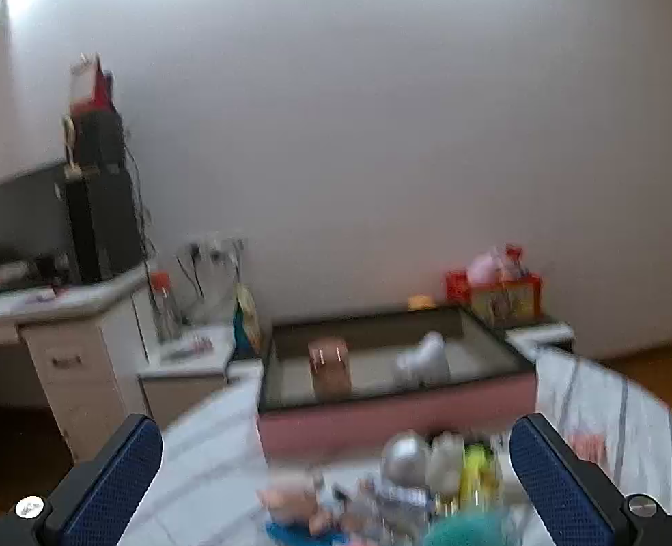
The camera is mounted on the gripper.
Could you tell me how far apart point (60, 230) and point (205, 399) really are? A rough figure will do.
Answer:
84 centimeters.
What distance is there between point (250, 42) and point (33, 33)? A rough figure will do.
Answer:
108 centimeters.
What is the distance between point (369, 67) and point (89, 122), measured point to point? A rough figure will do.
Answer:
101 centimeters.
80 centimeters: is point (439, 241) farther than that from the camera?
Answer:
Yes.
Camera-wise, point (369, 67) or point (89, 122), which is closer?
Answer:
Point (89, 122).
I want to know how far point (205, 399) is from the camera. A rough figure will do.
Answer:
126 centimeters.
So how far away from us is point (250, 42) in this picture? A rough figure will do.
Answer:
140 centimeters.
